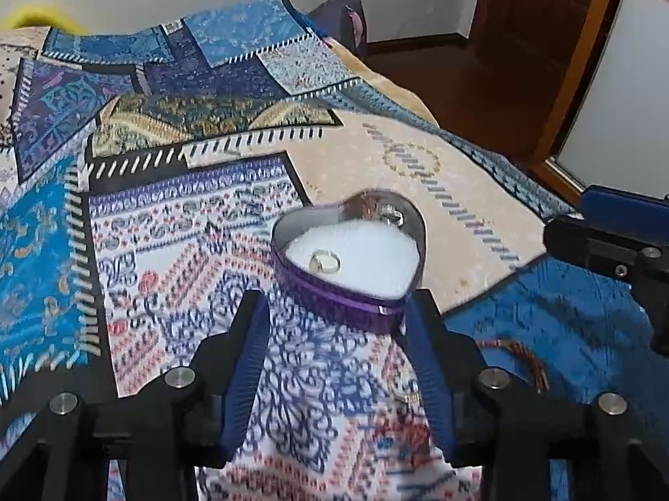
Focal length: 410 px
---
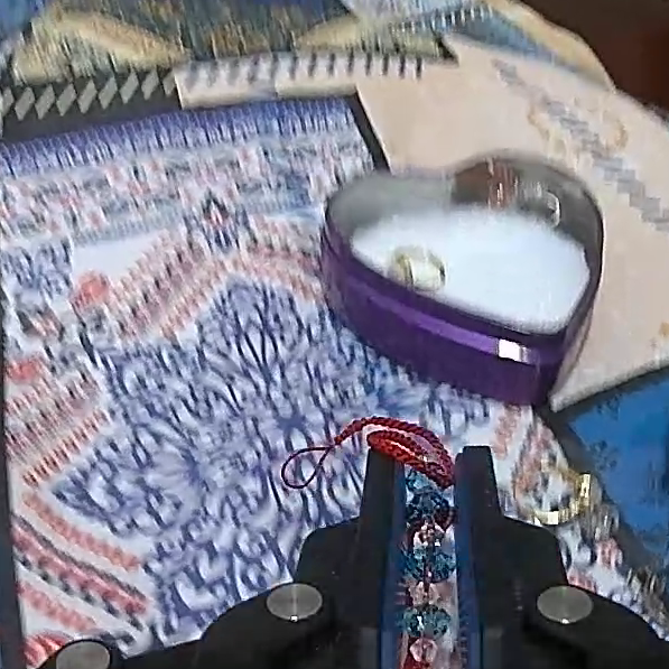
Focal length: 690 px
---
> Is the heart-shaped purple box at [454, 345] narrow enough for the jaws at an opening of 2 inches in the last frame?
No.
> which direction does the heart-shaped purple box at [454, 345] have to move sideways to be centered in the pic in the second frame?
Left.
